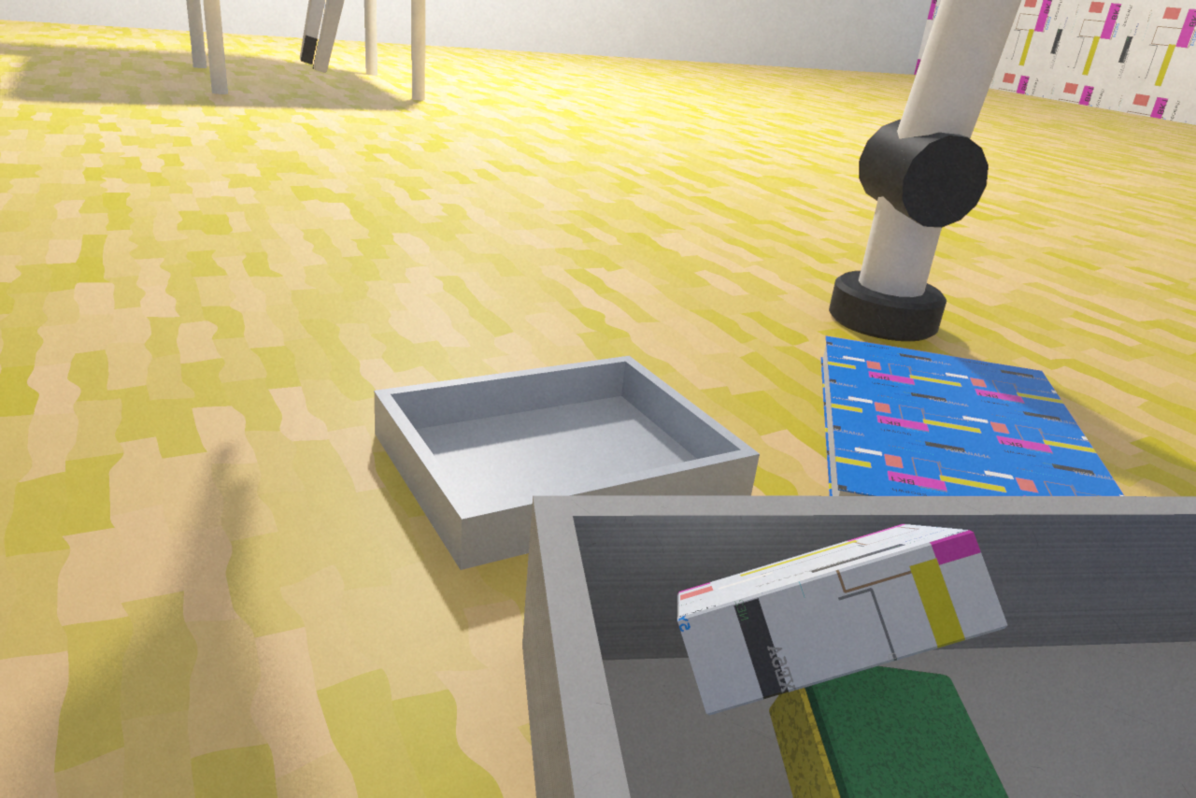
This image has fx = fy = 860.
distance between the point at (336, 630) and the tray seen at (549, 448) - 7.2 inches.
the box seen at (835, 613) to the book seen at (948, 428) dist - 13.9 inches.
the box seen at (835, 613) depth - 9.4 inches.
distance from camera to the tray seen at (549, 448) - 20.1 inches.
the point at (474, 92) camera depth - 77.3 inches.
closer one (the point at (158, 560), the book seen at (948, 428)) - The point at (158, 560).
more distant: the point at (513, 511) or the point at (1006, 714) - The point at (513, 511).
